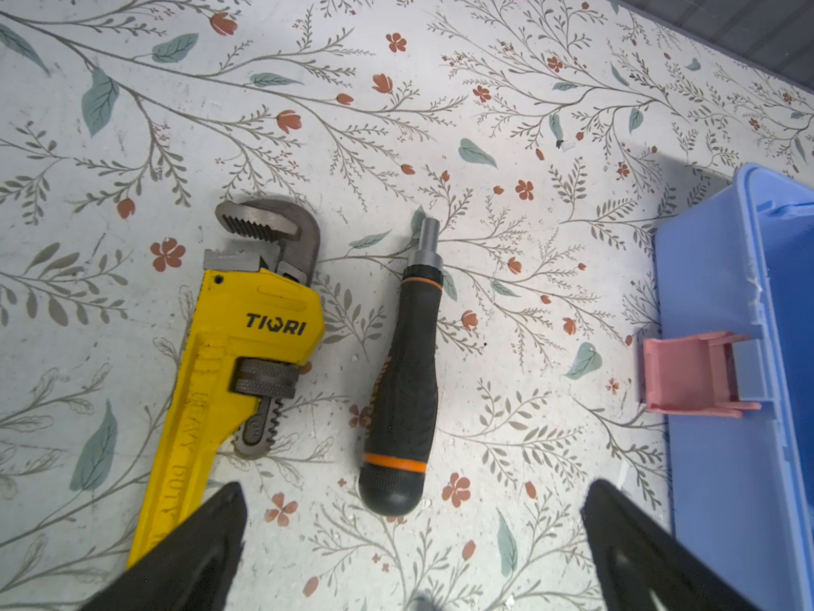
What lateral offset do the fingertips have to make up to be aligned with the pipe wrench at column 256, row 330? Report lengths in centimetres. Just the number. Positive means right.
-7.5
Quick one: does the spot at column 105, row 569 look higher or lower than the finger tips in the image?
Lower
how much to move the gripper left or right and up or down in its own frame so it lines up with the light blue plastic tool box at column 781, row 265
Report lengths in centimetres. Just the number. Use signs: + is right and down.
(33.2, 2.3)
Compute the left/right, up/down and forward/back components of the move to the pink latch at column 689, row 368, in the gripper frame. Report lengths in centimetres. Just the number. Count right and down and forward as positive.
(17.9, 4.7, 11.8)
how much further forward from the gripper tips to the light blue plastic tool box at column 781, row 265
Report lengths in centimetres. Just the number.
22.5
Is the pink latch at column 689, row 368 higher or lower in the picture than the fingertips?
Higher
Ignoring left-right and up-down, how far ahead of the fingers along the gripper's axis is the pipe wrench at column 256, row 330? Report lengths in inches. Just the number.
3.2
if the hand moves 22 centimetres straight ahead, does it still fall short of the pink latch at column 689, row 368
Nope
